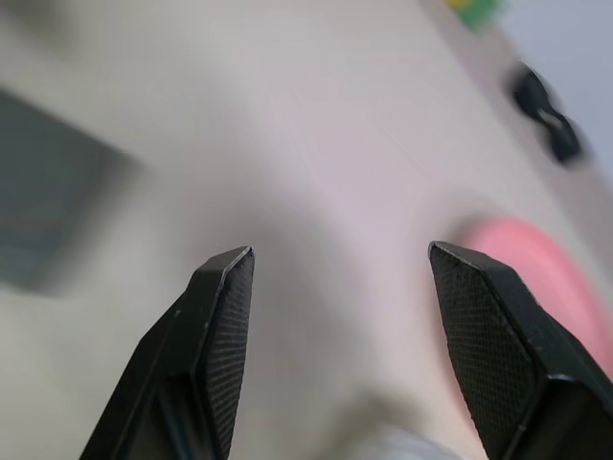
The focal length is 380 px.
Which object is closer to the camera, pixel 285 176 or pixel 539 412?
pixel 539 412

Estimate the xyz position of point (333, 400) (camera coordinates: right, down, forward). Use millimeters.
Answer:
(15, 81, 180)

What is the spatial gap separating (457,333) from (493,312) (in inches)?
0.76

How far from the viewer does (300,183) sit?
0.728ft

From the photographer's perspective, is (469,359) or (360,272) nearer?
(469,359)

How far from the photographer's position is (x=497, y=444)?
6.8 centimetres

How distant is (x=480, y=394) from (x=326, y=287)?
131 mm

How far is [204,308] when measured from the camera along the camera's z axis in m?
0.07

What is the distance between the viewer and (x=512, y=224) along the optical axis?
316mm

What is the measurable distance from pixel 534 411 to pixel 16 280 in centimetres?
15.1

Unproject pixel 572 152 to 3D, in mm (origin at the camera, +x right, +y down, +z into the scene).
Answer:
(348, -100, 484)

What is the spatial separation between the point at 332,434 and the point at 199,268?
130 mm

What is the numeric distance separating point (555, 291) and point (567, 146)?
0.816 feet

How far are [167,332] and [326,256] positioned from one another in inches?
5.93

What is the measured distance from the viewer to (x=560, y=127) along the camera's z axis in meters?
0.47

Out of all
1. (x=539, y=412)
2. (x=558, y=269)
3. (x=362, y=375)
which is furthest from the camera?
(x=558, y=269)

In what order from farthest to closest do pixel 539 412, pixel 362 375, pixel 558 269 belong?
1. pixel 558 269
2. pixel 362 375
3. pixel 539 412

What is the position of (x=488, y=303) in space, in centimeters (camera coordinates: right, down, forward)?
(3.5, 1.4, 7.0)

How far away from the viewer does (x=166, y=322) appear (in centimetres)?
6.8

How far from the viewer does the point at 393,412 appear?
0.647ft

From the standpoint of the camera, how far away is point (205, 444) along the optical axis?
6.5 cm

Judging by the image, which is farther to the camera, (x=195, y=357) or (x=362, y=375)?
(x=362, y=375)

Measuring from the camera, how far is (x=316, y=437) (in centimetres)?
16.4
